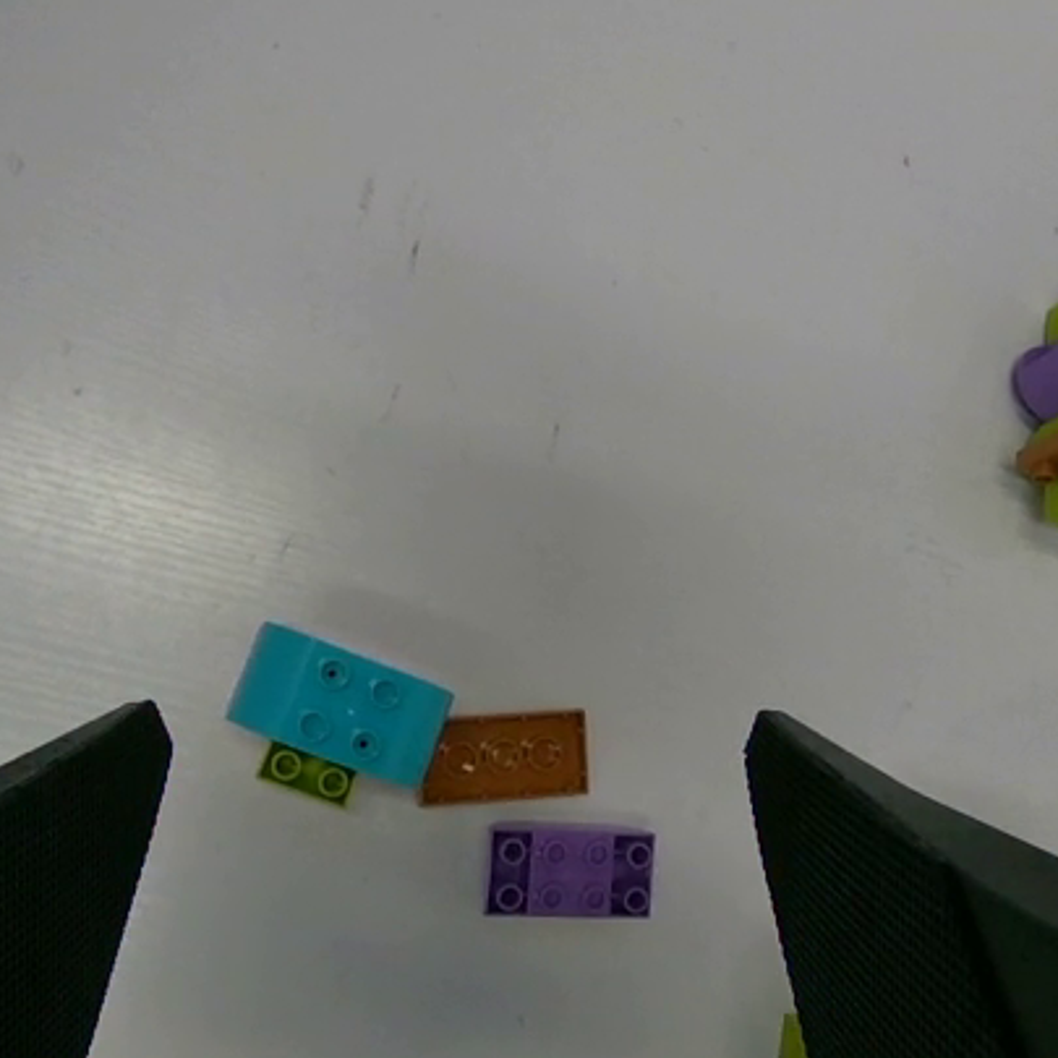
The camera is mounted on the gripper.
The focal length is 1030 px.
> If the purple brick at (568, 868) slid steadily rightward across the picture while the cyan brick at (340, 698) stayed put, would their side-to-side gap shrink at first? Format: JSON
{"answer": "no"}
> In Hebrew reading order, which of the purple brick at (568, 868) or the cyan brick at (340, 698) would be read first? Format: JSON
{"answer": "the purple brick"}
